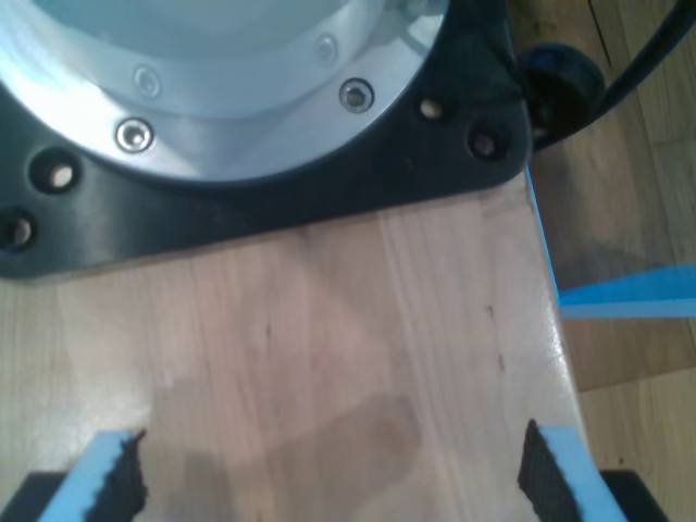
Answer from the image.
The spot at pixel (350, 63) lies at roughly 13 centimeters from the camera.
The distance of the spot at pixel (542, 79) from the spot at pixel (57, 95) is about 12 centimeters.
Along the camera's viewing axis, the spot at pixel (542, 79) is 17 centimeters out.
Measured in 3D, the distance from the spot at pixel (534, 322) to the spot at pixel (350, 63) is 9 centimeters.
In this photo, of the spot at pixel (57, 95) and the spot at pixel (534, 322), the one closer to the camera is the spot at pixel (57, 95).
